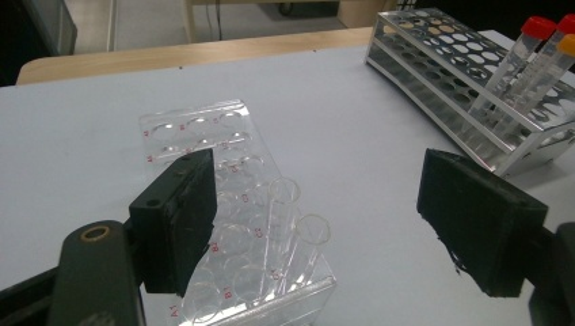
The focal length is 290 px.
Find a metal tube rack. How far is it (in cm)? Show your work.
Location: (438, 59)
Opposite edges: (372, 36), (566, 150)
Apparent size = √((566 − 372)² + (150 − 36)²) = 225 px
Actual size ≈ 25.6 cm
Distance = focal length × actual size ÷ apparent size = 290 × 25.6 ÷ 225 = 33.0 cm
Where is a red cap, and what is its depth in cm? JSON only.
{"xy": [537, 27], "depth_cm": 24.0}
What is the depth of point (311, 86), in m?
0.385
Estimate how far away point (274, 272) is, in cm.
14.6
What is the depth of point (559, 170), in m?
0.318
